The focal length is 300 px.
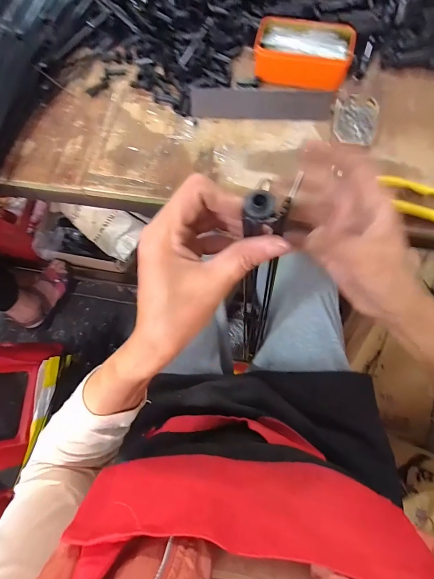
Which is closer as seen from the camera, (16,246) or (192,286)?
(192,286)

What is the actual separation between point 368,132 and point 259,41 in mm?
225

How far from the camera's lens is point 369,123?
0.438 metres

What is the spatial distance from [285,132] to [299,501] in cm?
46.1

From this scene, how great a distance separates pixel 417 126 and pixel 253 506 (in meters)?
0.543

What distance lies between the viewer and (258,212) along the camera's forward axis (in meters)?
0.173

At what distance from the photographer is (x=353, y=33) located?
44.7 cm

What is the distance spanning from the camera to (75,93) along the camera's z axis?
1.661ft

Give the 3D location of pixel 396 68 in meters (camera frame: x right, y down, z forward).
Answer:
(0.293, -0.359, 0.485)

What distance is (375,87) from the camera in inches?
18.75

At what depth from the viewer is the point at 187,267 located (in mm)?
194

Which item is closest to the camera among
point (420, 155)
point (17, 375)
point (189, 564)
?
point (189, 564)

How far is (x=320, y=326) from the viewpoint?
464 millimetres

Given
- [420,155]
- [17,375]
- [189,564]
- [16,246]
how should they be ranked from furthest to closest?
[17,375] → [16,246] → [420,155] → [189,564]

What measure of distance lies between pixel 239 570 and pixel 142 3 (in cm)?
74.1

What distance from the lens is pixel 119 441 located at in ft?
1.096

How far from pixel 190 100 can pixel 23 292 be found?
2.364 feet

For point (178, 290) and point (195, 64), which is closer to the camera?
point (178, 290)

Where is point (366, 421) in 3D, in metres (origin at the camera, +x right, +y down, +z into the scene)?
(0.207, 0.183, 0.415)

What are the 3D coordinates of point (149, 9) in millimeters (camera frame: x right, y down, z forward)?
(-113, -473, 504)

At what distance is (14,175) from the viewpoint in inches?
18.22

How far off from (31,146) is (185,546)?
0.560 meters

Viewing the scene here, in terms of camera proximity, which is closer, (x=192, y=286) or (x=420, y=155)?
(x=192, y=286)
